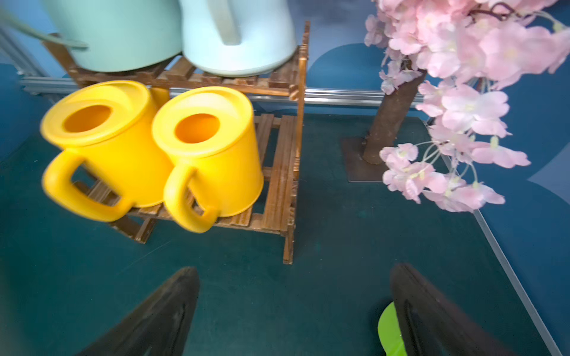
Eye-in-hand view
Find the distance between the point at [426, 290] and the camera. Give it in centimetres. About 7.5 centimetres
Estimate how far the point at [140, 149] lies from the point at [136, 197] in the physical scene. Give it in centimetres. About 7.1 centimetres
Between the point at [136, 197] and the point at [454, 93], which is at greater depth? The point at [136, 197]
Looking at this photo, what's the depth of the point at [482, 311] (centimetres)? About 32.6 centimetres
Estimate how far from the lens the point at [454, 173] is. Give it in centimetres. About 20.8 centimetres
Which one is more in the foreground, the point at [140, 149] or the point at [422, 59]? The point at [140, 149]
